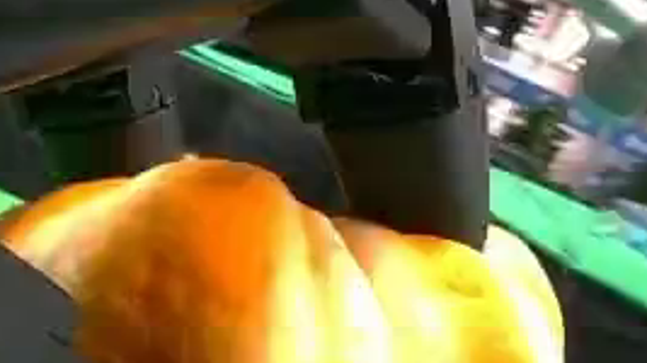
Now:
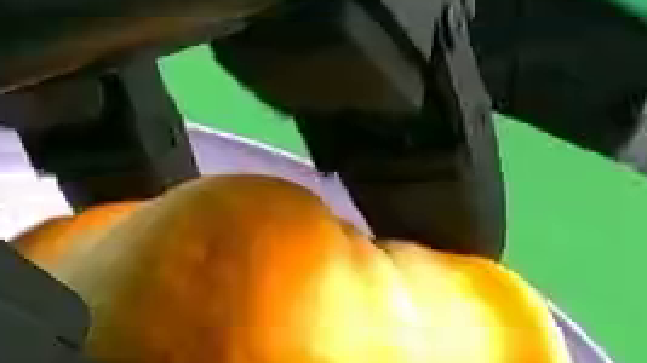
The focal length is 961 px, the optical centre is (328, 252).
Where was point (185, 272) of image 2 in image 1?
moved
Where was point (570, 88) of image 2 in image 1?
out of view
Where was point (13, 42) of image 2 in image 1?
on the gripper
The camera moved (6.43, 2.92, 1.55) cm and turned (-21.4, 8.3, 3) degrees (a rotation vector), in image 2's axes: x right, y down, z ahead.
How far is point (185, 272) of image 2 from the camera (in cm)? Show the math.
Same point in image 1: it moved, so can't triangulate
Depth ≈ 12.5 cm
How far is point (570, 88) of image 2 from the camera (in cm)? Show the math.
Same point in image 1: out of view, so can't triangulate
Depth ≈ 93.0 cm
